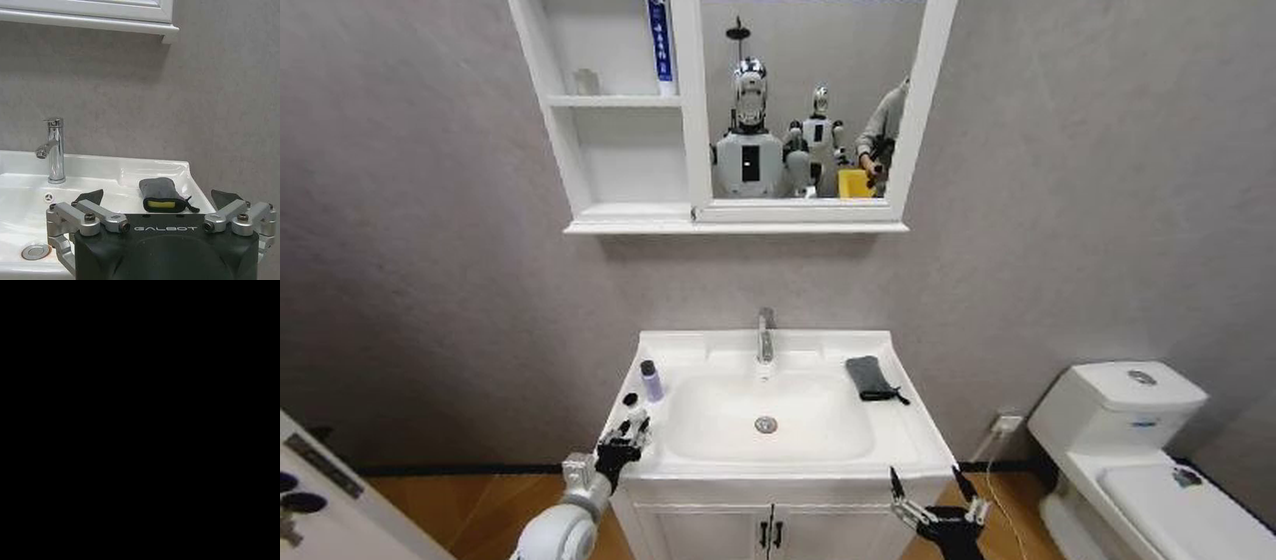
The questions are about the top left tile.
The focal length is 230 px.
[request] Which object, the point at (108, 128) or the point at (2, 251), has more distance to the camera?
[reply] the point at (108, 128)
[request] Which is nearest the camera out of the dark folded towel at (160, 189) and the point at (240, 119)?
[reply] the dark folded towel at (160, 189)
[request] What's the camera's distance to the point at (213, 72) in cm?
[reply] roughly 70.6 cm
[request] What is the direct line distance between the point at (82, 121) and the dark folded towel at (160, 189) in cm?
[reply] roughly 33.7 cm
